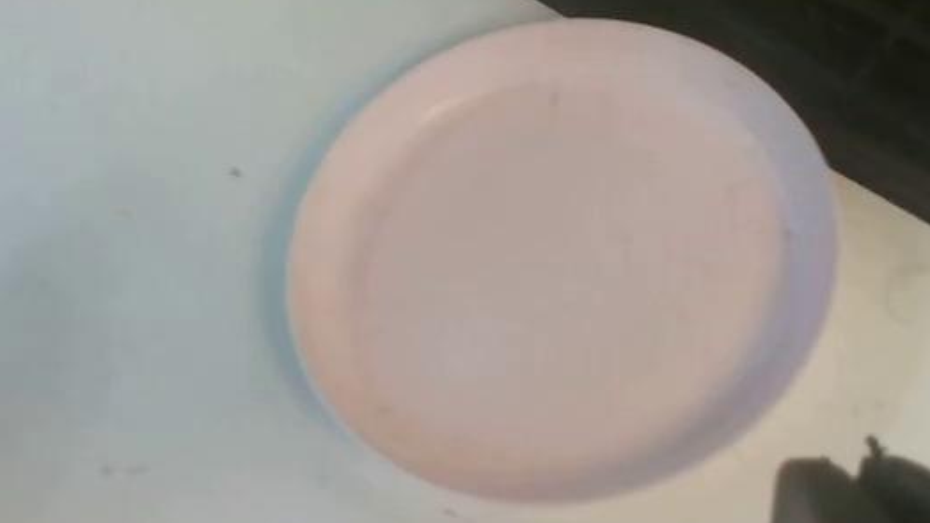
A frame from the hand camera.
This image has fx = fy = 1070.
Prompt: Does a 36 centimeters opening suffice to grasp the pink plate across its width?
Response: yes

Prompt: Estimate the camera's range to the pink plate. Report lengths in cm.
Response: It's roughly 39.3 centimeters from the lens.

